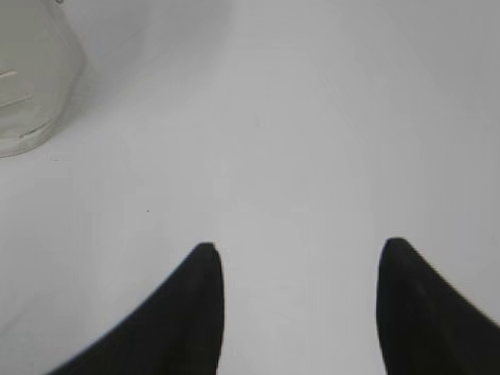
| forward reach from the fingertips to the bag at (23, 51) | 0.263 m |
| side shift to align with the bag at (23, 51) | left by 0.183 m |
